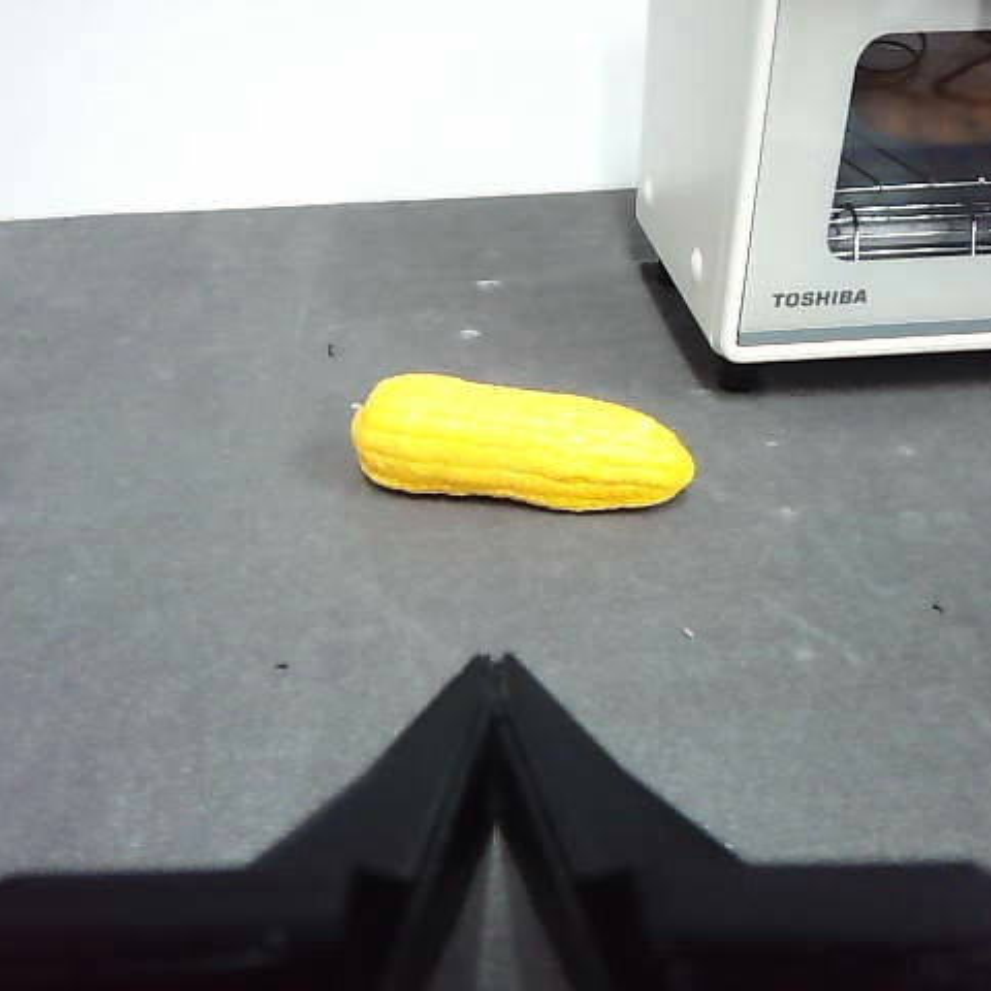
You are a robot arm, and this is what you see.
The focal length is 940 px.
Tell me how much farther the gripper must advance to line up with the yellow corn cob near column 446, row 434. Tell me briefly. Roughly 23.7 centimetres.
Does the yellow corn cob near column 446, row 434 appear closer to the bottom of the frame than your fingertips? No.
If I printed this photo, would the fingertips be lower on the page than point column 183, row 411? Yes.
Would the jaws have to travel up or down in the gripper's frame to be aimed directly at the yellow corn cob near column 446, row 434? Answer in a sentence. The gripper should go down.
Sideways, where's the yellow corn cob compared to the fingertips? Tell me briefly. From here, 1.8 centimetres left.
